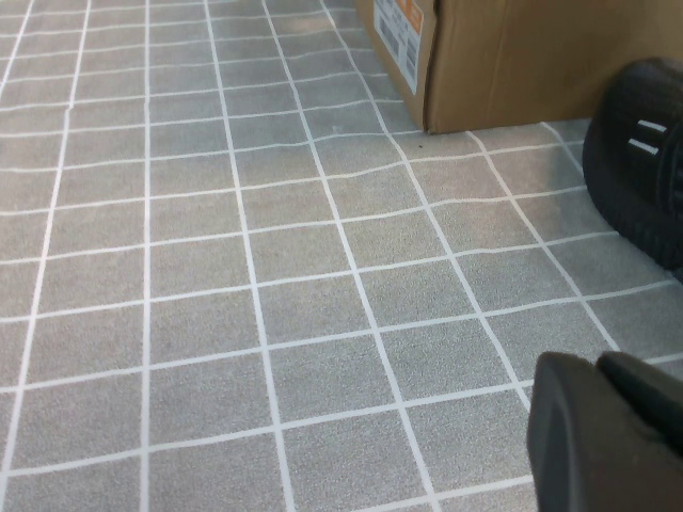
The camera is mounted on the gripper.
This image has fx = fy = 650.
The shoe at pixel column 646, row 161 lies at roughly 0.314 metres from the camera.
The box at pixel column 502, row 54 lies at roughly 0.367 metres from the camera.
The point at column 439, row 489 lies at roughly 0.226 metres from the camera.
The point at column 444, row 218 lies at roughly 0.337 metres from the camera.
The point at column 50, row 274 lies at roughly 0.305 metres from the camera.
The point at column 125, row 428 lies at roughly 0.244 metres from the camera.
